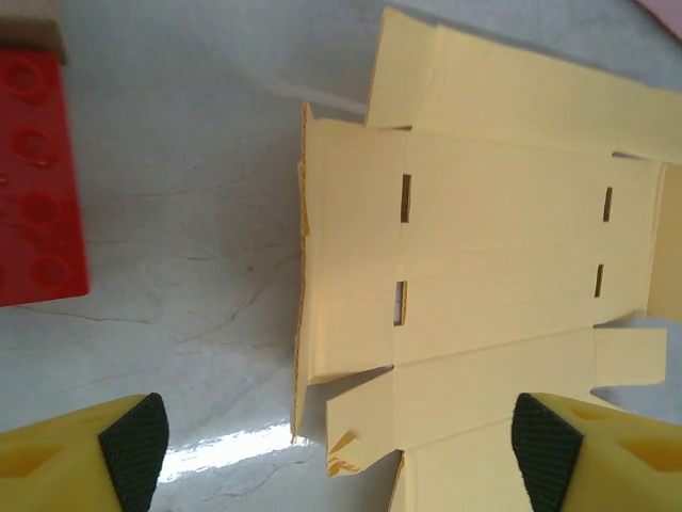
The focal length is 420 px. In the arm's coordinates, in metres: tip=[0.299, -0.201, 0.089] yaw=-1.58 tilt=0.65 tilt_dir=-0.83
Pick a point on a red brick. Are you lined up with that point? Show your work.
Red brick: pixel (32, 181)
Going straight down, the gripper lands at: (244, 348)
Error right in the picture ≈ -0.061 m
Error up in the picture ≈ 0.054 m
Picture right, in the arm's axes = (cos(yaw), sin(yaw)) = (cos(-1.58), sin(-1.58)) = (-0.009, -1.000)
Picture up, in the arm's axes = (-sin(yaw), cos(yaw)) = (1.000, -0.009)
Move = error right × picture right + error up × picture up = -0.061 × (-0.009, -1.000) + 0.054 × (1.000, -0.009) = (0.055, 0.061) m
Goal = tip + move = (0.299, -0.201) + (0.055, 0.061) = (0.354, -0.140) m
Distance to move = √(0.055² + 0.061²) = 0.082 m
Lined up (within 0.02 m)? 0.082 ≥ 0.02, so no
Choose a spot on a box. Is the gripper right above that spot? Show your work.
Box: pixel (501, 245)
Going straight down, the gripper lands at: (244, 348)
Error right in the picture ≈ 0.126 m
Error up in the picture ≈ 0.037 m
Picture right, in the arm's axes = (cos(yaw), sin(yaw)) = (cos(-1.58), sin(-1.58)) = (-0.009, -1.000)
Picture up, in the arm's axes = (-sin(yaw), cos(yaw)) = (1.000, -0.009)
Move = error right × picture right + error up × picture up = 0.126 × (-0.009, -1.000) + 0.037 × (1.000, -0.009) = (0.036, -0.126) m
Goal = tip + move = (0.299, -0.201) + (0.036, -0.126) = (0.335, -0.327) m
Distance to move = √(0.036² + (-0.126)²) = 0.131 m
Lined up (within 0.02 m)? 0.131 ≥ 0.02, so no
